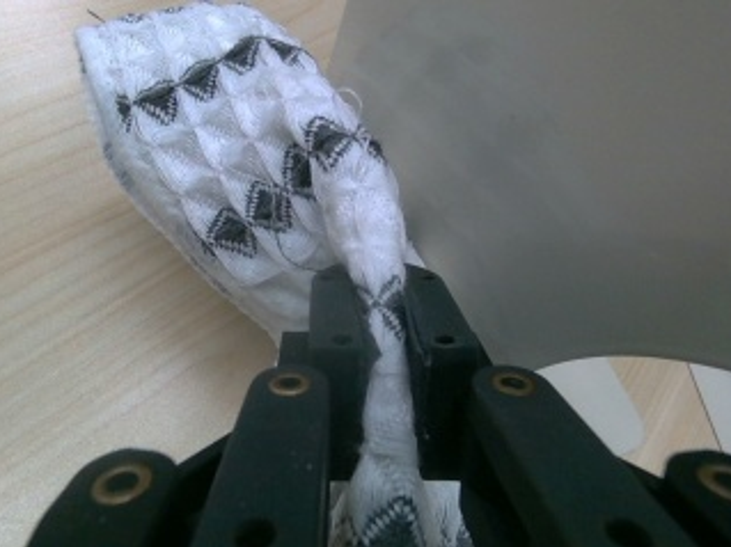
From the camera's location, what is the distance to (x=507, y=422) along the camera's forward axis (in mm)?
65

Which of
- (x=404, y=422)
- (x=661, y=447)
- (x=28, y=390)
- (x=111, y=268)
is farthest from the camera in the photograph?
(x=661, y=447)

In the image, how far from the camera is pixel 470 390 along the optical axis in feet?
0.24

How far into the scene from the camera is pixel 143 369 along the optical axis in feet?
0.45

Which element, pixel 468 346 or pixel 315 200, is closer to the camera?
pixel 468 346

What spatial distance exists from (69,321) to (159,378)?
0.03m

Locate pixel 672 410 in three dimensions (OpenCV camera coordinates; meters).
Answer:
(0.114, 0.051, 0.194)

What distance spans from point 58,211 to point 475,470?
0.14 m

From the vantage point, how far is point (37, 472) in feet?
0.38

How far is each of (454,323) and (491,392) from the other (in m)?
0.01

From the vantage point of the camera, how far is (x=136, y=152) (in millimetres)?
102

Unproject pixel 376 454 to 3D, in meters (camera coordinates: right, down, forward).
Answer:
(0.002, 0.028, 0.078)

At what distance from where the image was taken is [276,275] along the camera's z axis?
0.357 feet

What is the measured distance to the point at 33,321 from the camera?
0.13m

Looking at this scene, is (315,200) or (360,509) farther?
(315,200)

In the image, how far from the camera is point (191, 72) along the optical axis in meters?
0.11

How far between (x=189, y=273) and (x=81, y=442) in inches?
2.25
